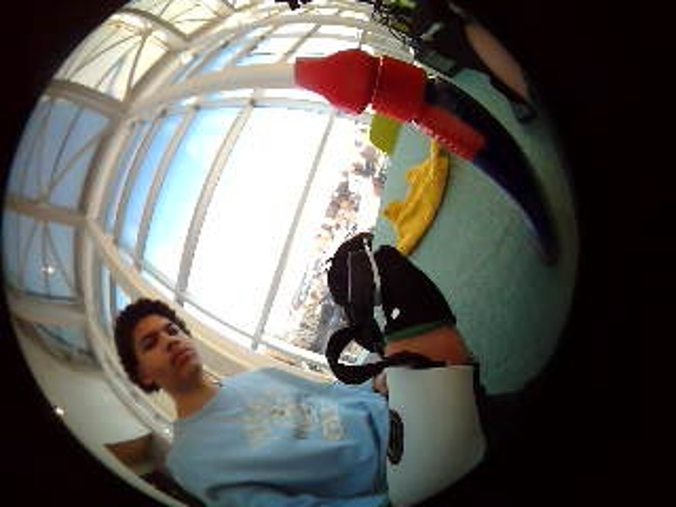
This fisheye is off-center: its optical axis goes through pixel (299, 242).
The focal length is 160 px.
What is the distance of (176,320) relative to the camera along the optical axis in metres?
0.370
